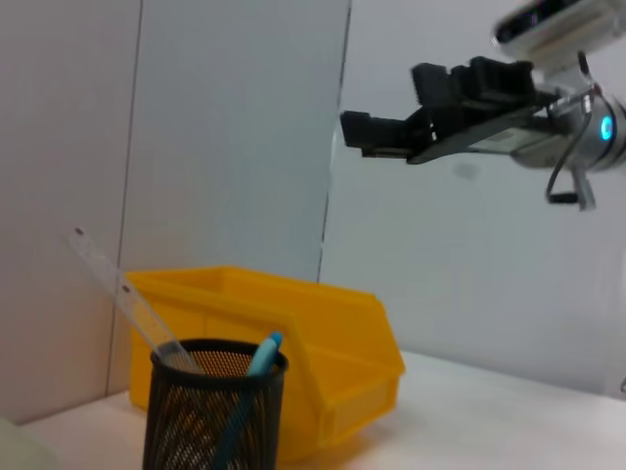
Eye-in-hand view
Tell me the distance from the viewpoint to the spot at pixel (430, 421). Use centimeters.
58.3
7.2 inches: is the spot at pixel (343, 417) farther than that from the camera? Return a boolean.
true
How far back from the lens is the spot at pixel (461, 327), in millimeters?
822
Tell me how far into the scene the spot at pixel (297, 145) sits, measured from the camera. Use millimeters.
804
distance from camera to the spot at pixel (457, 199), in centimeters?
81.8
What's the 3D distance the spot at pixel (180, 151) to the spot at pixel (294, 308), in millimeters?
197
